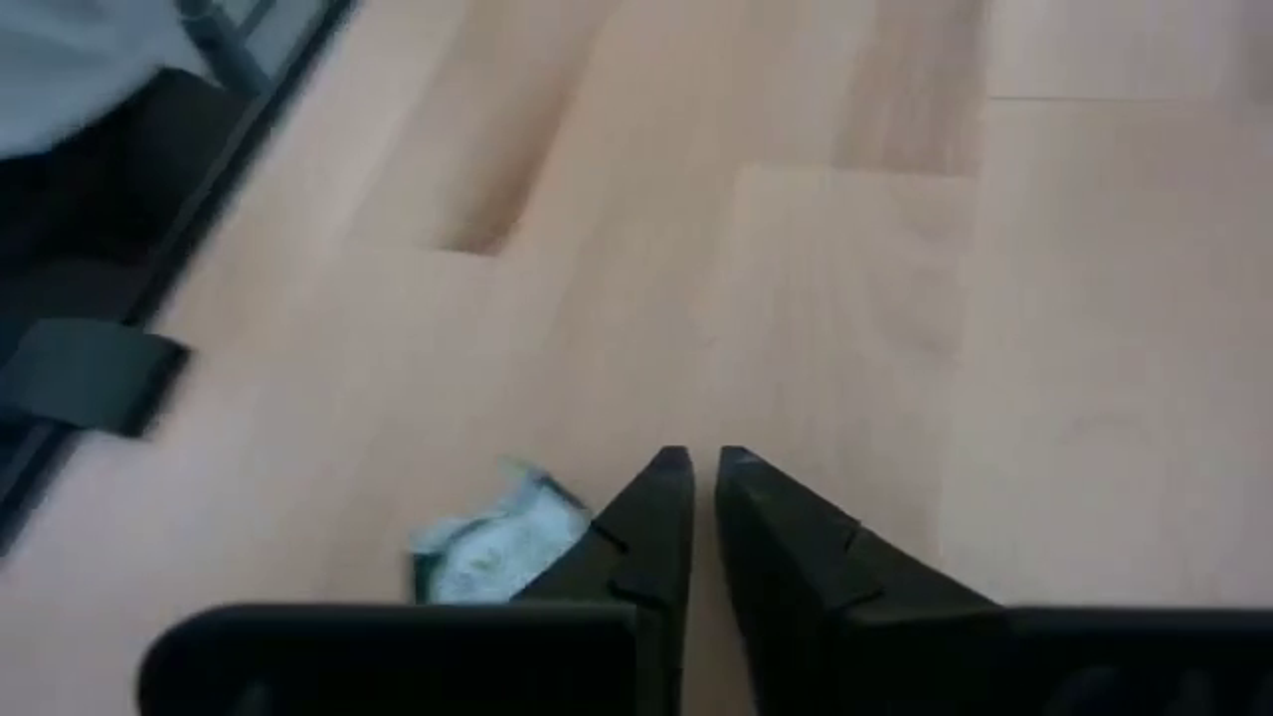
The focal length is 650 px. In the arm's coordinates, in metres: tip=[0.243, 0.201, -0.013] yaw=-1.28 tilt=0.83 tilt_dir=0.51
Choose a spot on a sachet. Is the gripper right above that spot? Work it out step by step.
Sachet: pixel (494, 541)
Going straight down, the gripper lands at: (702, 471)
Offset right in the picture ≈ -0.036 m
Offset up in the picture ≈ -0.011 m
Picture right, in the arm's axes = (cos(yaw), sin(yaw)) = (cos(-1.28), sin(-1.28)) = (0.287, -0.958)
Picture up, in the arm's axes = (-sin(yaw), cos(yaw)) = (0.958, 0.287)
Move = offset right × picture right + offset up × picture up = -0.036 × (0.287, -0.958) + (-0.011) × (0.958, 0.287) = (-0.021, 0.031) m
New position = tip + move = (0.243, 0.201) + (-0.021, 0.031) = (0.222, 0.232) m
Length of the move = √((-0.021)² + 0.031²) = 0.037 m
Lined up (within 0.02 m)? 0.037 ≥ 0.02, so no
